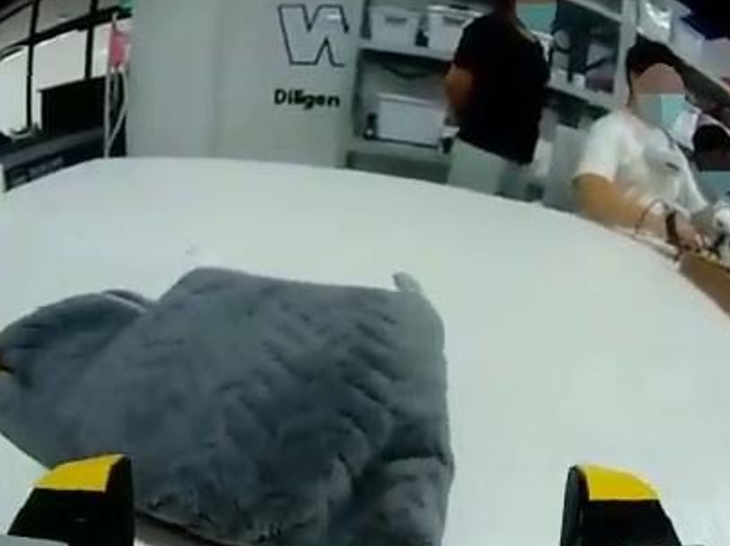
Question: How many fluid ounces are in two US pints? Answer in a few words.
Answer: 32 fluid ounces

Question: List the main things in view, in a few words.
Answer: Grey fluffy cloth, white table, black-and-yellow gripper tips, people, shelves, bins

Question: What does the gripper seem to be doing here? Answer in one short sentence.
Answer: It seems to be handling or folding a piece of soft cloth.

Question: In the actual world, the spot at pixel 170,397 is how far from the white table @ 604,350 (cm)?
Answer: About 38.7 centimetres apart.

Question: Along the viewing direction, how far away is the white table @ 604,350 (cm)?
Answer: It's 33.6 centimetres away.

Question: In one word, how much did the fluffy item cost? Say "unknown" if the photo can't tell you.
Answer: Unknown

